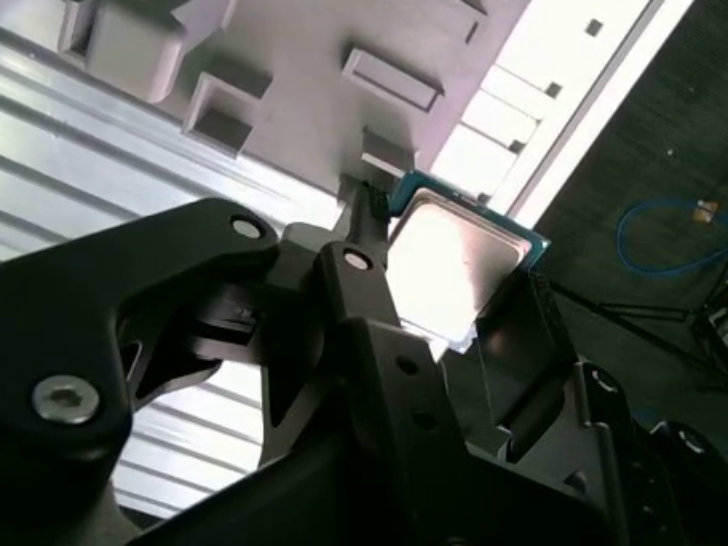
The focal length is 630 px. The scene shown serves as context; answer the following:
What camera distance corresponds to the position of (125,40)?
0.754 feet

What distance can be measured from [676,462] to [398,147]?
30.2cm

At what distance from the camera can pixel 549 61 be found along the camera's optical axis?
0.367m

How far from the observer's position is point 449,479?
7.2cm

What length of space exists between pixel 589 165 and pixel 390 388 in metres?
1.311

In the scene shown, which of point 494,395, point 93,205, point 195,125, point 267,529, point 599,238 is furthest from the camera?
point 599,238

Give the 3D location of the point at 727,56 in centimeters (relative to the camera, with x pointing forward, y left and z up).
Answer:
(115.7, -68.1, 40.6)

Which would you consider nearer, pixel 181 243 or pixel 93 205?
pixel 181 243

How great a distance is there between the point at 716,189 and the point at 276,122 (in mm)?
1208

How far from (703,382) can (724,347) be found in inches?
16.98

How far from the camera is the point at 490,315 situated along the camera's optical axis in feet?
0.501

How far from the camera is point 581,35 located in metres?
0.359

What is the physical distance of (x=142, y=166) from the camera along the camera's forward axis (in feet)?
1.358

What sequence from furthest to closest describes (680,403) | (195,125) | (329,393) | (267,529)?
1. (680,403)
2. (195,125)
3. (329,393)
4. (267,529)

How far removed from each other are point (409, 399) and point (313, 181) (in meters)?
0.337

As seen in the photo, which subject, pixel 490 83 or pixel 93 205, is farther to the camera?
pixel 93 205

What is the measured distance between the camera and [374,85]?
36.1 cm

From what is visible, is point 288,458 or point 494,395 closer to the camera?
point 288,458

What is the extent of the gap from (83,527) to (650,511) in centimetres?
7.0

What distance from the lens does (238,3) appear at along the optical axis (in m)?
0.353

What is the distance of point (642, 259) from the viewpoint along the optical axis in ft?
4.569

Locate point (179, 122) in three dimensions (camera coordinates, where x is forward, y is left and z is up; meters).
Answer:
(0.399, 0.113, 0.093)

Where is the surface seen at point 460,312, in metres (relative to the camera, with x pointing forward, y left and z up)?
(0.152, -0.023, -0.010)
